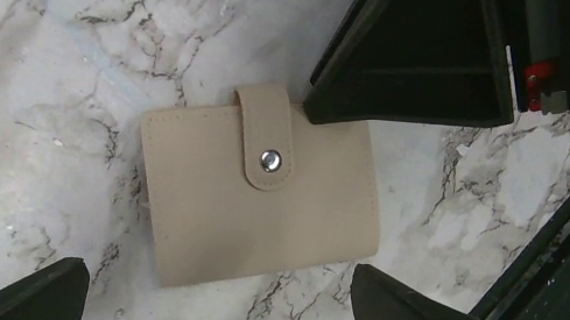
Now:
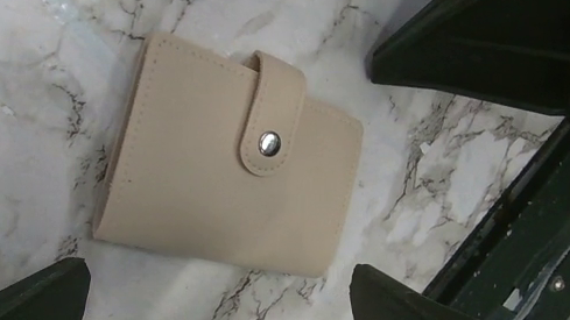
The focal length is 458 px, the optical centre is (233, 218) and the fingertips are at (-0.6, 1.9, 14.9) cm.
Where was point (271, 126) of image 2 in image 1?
[266, 145]
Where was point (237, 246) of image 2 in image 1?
[265, 254]
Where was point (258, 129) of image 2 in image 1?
[255, 152]
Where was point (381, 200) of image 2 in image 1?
[417, 205]
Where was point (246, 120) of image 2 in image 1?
[242, 148]
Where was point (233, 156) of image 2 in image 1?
[241, 181]
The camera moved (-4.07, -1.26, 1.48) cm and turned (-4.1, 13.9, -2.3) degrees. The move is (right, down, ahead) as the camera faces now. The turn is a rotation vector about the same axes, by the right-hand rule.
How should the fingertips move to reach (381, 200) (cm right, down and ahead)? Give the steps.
Same point in image 1: (417, 205)
Lens distortion: small
With the camera's turn undone = (417, 205) rotated by (4.1, -13.9, 2.3) degrees = (299, 179)
Disparity in x = 299 - 381 = -82 px
Pixels from centre = 299 - 233 = 66 px
Depth = (focal length × move right - pixels from centre × move ahead) / disparity = (458 × (-4.07) - 66 × 1.48) / (-82) = (-1864.06 - 97.68) / (-82) = -1961.74 / (-82) = 23.9 cm
Right of the camera = (x - centre x) × depth / focal length = (381 - 233) × 23.9 / 458 = 7.7 cm
Down from the camera = (y - centre y) × depth / focal length = (200 - 218) × 23.9 / 458 = -0.9 cm
Offset = (right, down, depth) - fingertips = (7.7, -0.9, 23.9) - (-0.6, 1.9, 14.9) = (8.3, -2.8, 9.0) cm
Between the fingers? no
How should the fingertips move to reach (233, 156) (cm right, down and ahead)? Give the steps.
Same point in image 1: (241, 181)
Lens distortion: small
With the camera's turn undone = (241, 181) rotated by (4.1, -13.9, 2.3) degrees = (130, 144)
Disparity in x = 130 - 233 = -103 px
Pixels from centre = 130 - 233 = -103 px
Depth = (focal length × move right - pixels from centre × move ahead) / disparity = (458 × (-4.07) - (-103) × 1.48) / (-103) = (-1864.06 - (-152.44)) / (-103) = -1711.62 / (-103) = 16.6 cm
Right of the camera = (x - centre x) × depth / focal length = (233 - 233) × 16.6 / 458 = 0.0 cm
Down from the camera = (y - centre y) × depth / focal length = (156 - 218) × 16.6 / 458 = -2.2 cm
Offset = (right, down, depth) - fingertips = (0.0, -2.2, 16.6) - (-0.6, 1.9, 14.9) = (0.6, -4.1, 1.7) cm
Between the fingers? no
